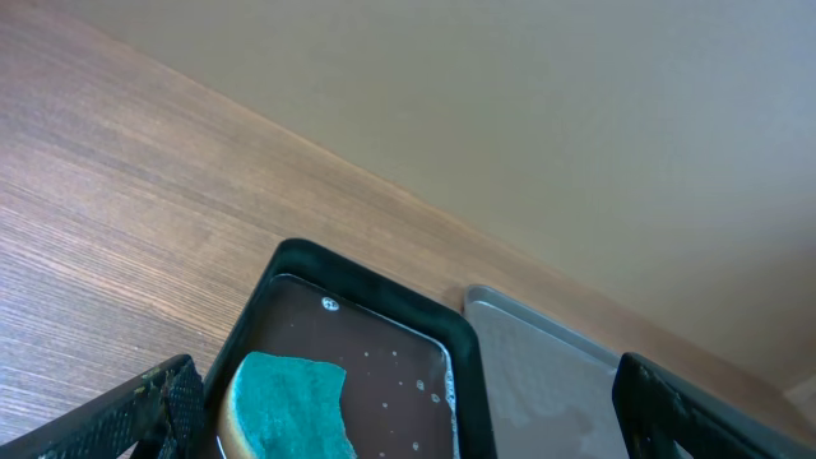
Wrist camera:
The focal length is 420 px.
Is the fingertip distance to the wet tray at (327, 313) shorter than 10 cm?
No
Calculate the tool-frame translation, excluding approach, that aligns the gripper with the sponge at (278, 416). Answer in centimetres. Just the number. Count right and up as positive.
[-6.9, -11.4]
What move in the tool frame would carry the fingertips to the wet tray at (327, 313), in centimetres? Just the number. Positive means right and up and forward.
[-6.6, -13.5, 20.0]
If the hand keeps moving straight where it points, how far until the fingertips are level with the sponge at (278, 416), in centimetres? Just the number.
8.3
